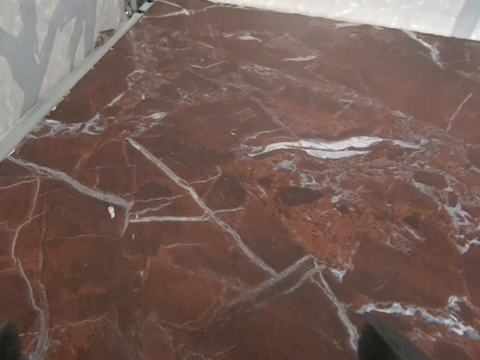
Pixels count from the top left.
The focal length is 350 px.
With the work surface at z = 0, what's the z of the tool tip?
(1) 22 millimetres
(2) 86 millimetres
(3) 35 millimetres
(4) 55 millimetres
2
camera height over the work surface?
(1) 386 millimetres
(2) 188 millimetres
2
